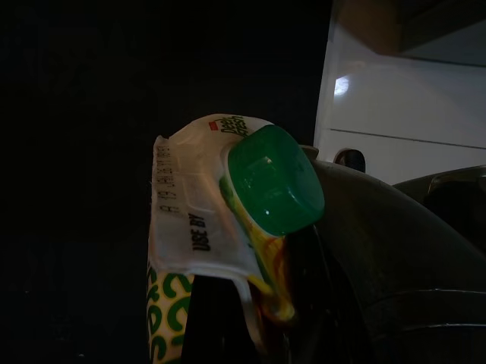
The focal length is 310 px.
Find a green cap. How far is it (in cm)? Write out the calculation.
Pixel: (274, 178)
Edge pixels: (251, 134), (299, 229)
Span in pixels = √((299 - 251)² + (229 - 134)²) = 106 px
True span ≈ 2.5 cm
Distance = focal length × true span / span in pixels = 310 × 2.5 / 106 = 7.3 cm
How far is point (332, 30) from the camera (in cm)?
54.2
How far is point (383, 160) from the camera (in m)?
0.609
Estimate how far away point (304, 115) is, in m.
0.523
